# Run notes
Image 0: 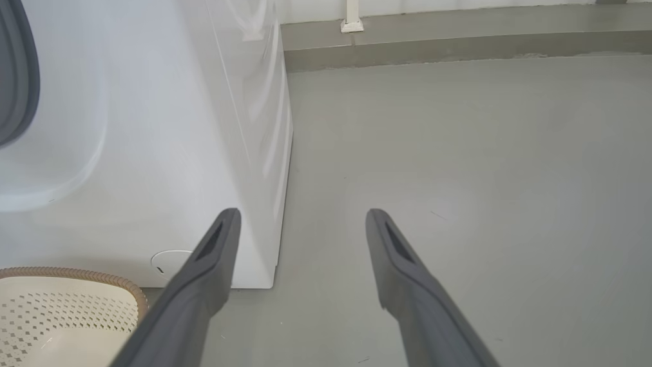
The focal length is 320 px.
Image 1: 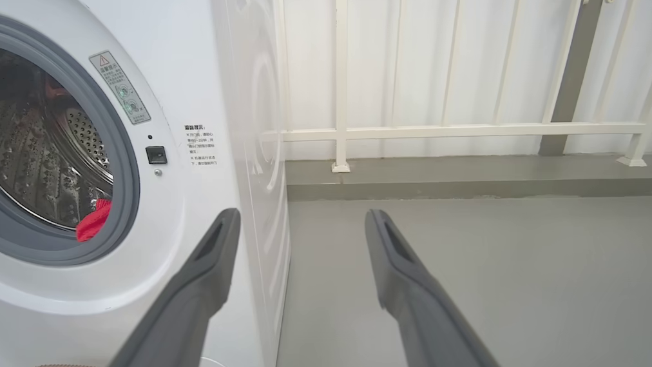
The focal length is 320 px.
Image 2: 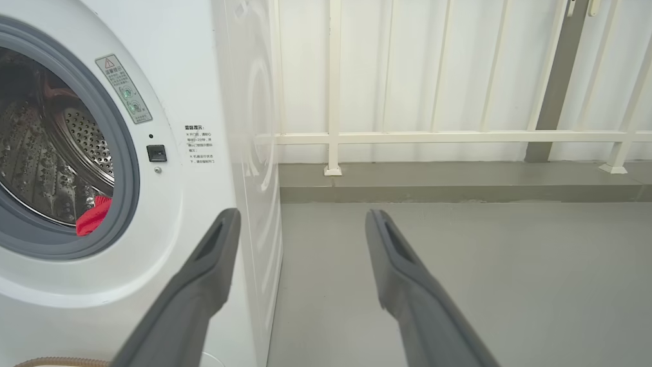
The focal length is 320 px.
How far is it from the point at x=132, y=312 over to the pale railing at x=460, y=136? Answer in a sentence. Measured in 3D, the distance from the point at x=132, y=312 to the pale railing at x=460, y=136 is 50.5 inches.
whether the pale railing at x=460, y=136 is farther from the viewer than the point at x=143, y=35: yes
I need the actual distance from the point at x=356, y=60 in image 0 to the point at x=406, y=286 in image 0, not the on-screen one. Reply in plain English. Straight-line distance, the point at x=356, y=60 in image 0 to the point at x=406, y=286 in image 0: 41.2 inches.
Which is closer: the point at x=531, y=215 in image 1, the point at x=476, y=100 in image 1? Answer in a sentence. Comparing the point at x=531, y=215 in image 1 and the point at x=476, y=100 in image 1, the smaller distance from the camera belongs to the point at x=531, y=215 in image 1.
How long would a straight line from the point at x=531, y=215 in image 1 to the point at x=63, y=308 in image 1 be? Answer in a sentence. In the real scene, the point at x=531, y=215 in image 1 and the point at x=63, y=308 in image 1 are separated by 51.6 inches, point to point.
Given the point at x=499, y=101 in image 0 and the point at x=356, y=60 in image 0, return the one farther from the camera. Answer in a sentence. When the point at x=499, y=101 in image 0 and the point at x=356, y=60 in image 0 are compared by camera distance, the farther is the point at x=356, y=60 in image 0.
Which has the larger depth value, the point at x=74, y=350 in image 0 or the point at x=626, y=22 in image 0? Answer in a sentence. Comparing the point at x=626, y=22 in image 0 and the point at x=74, y=350 in image 0, the more distant object is the point at x=626, y=22 in image 0.
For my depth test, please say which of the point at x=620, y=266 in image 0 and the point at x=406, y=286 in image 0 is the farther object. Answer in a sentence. Comparing the point at x=620, y=266 in image 0 with the point at x=406, y=286 in image 0, the object at greater depth is the point at x=620, y=266 in image 0.
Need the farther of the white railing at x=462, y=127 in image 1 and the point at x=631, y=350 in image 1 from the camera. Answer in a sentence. Of the white railing at x=462, y=127 in image 1 and the point at x=631, y=350 in image 1, the one with the larger depth is the white railing at x=462, y=127 in image 1.
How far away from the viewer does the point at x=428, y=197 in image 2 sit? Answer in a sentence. The distance from the camera to the point at x=428, y=197 in image 2 comes out to 50.5 inches.
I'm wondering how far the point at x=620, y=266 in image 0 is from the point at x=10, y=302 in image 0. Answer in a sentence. A string stretched from the point at x=10, y=302 in image 0 to the point at x=620, y=266 in image 0 would measure 35.9 inches.
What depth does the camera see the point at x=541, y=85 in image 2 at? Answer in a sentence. The point at x=541, y=85 in image 2 is at a depth of 50.2 inches.
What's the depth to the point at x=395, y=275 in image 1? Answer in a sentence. Relative to the camera, the point at x=395, y=275 in image 1 sits at a depth of 3.3 inches.
